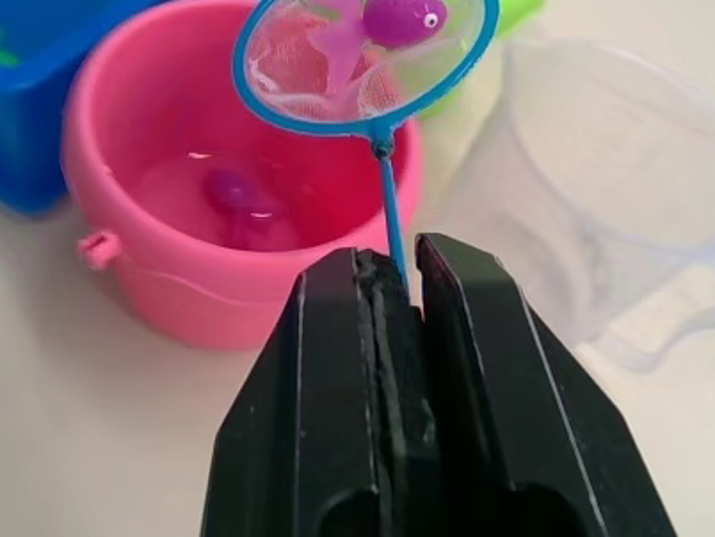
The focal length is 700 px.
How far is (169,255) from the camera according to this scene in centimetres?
19.2

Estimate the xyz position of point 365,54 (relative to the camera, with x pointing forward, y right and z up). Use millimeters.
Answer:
(187, 2, 59)

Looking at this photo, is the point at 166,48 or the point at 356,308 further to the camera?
the point at 166,48

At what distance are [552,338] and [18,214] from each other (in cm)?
24.3

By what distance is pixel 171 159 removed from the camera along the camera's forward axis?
0.875 feet

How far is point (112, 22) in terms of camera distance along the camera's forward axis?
0.22m

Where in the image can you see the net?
(369, 34)

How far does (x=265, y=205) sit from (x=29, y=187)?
86 mm

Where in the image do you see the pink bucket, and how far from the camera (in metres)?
[171, 180], 0.265 metres

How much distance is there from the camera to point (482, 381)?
0.209 feet

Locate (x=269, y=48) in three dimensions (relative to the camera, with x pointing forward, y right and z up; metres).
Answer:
(0.200, -0.026, 0.065)

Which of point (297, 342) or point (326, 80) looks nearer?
point (297, 342)

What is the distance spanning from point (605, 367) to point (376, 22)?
18.5cm

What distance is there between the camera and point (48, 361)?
0.24 metres

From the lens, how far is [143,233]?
0.632 ft

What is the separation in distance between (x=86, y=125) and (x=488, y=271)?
0.16 meters

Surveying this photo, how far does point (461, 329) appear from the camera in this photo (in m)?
0.07

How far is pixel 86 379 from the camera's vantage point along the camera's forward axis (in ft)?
0.80

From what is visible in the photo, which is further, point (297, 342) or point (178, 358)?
point (178, 358)
